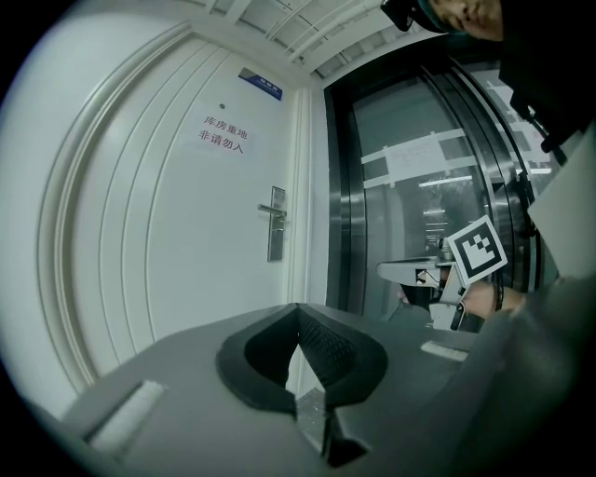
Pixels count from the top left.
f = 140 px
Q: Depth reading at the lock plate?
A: About 60.1 cm.
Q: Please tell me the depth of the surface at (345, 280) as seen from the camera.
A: Its depth is about 75.9 cm.
